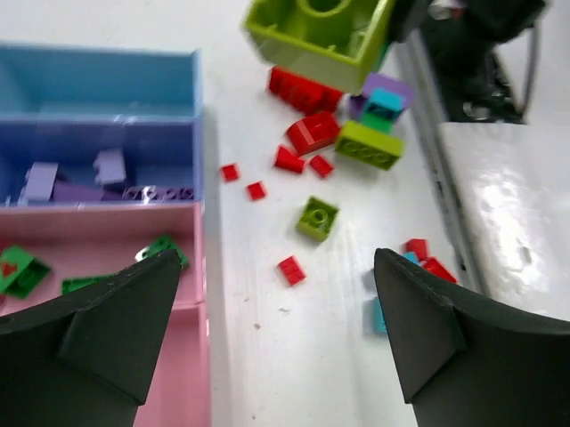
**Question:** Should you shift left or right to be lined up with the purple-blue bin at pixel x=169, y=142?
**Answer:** Left.

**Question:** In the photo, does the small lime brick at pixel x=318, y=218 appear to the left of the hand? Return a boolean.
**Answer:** False

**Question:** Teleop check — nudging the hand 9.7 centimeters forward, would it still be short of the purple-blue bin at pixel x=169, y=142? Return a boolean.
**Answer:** True

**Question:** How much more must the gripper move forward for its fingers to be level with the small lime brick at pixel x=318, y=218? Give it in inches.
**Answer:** 5.1 inches.

